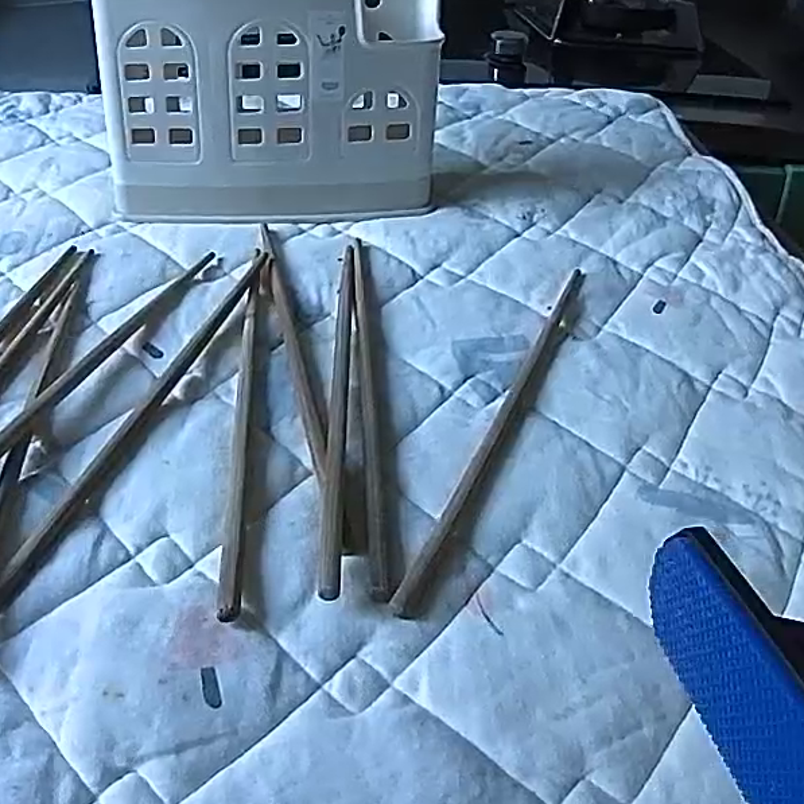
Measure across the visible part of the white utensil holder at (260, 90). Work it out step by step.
True size ≈ 18.7 cm
Opposite edges: (102, 93), (435, 86)
Apparent size = √((435 - 102)² + (93 - 86)²) = 333 px
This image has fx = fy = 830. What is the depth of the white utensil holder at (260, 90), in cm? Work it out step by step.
Depth = focal length · true size / apparent size = 830 · 18.7 / 333 = 46.6 cm
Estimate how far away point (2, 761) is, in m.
0.20
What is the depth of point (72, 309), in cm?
40.0
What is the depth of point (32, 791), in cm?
19.7
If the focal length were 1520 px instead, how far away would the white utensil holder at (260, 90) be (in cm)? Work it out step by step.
Depth = focal length · true size / apparent size = 1520 · 18.7 / 333 = 85.4 cm
